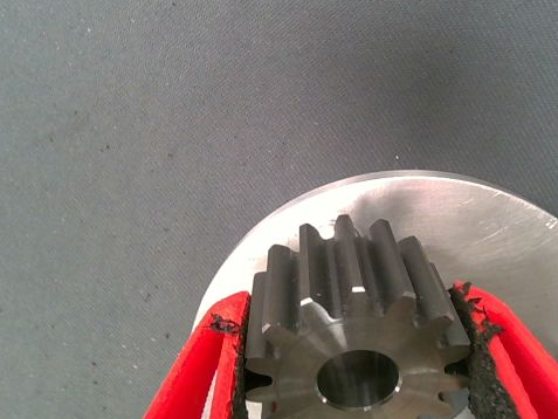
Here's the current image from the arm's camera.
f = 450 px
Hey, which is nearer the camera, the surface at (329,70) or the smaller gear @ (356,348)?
The smaller gear @ (356,348)

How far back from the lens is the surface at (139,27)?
5.1 inches

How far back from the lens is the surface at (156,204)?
5.8 inches

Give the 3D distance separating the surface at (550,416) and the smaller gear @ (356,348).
1.2 inches

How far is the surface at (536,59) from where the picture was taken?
4.6 inches

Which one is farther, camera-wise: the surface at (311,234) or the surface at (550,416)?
The surface at (311,234)

